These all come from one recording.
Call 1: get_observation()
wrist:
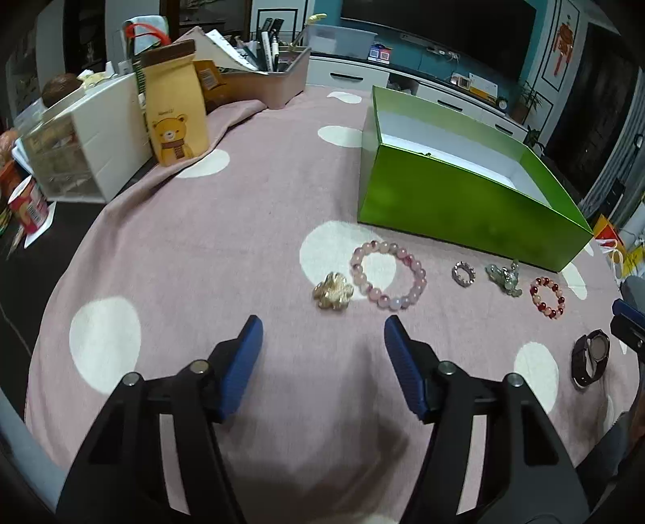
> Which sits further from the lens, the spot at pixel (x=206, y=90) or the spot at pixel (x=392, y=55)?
The spot at pixel (x=392, y=55) lies farther out.
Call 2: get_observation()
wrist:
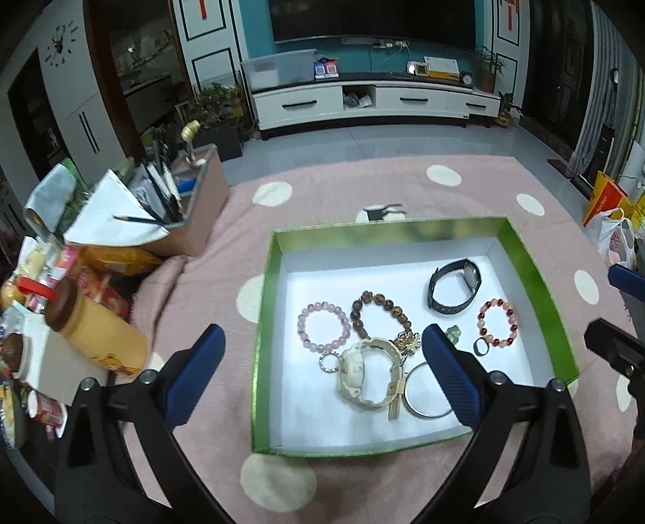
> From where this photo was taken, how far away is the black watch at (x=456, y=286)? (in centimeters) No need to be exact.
Around 27cm.
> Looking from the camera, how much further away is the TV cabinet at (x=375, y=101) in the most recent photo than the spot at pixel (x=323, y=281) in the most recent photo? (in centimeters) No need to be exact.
Around 121cm deeper.
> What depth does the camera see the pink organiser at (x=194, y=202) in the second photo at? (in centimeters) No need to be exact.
Approximately 32cm.
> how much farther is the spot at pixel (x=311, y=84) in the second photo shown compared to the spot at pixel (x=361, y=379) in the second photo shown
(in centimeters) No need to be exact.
Approximately 118cm.
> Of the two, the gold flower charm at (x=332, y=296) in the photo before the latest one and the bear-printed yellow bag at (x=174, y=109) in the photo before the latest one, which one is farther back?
My answer is the bear-printed yellow bag.
